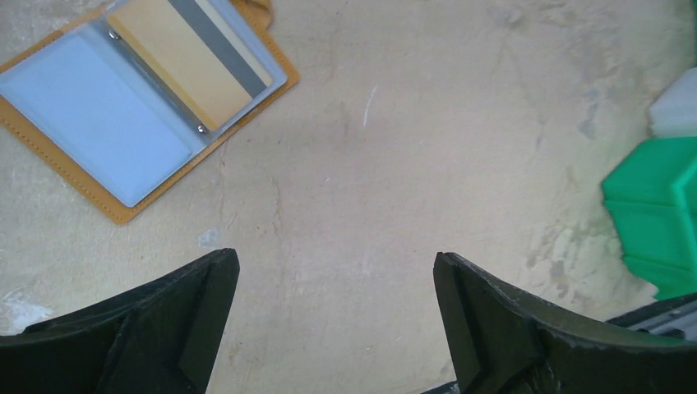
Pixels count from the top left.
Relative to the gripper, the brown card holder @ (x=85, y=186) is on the left.
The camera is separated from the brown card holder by 21.2 cm.
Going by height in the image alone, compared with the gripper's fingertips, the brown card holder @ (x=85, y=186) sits higher.
